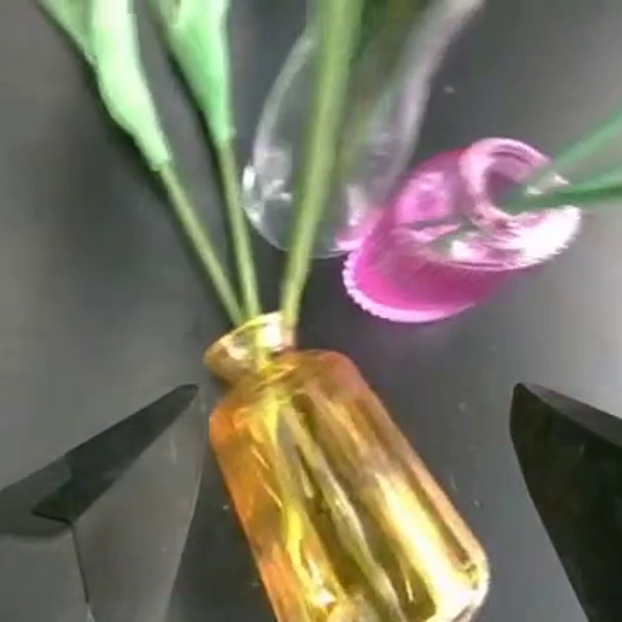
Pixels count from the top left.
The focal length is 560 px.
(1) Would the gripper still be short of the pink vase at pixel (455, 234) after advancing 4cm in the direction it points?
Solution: yes
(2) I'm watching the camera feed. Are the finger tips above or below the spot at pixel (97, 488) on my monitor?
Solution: In the picture, the finger tips are above the spot at pixel (97, 488).
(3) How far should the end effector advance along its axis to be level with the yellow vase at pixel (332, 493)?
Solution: 3.1cm ahead.
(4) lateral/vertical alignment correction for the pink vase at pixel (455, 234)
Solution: 3.2cm right and 1.7cm up.
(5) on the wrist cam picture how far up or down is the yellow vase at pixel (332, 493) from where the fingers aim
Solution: 4.5cm down in the tool frame.
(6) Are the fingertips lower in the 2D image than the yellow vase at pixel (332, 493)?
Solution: No.
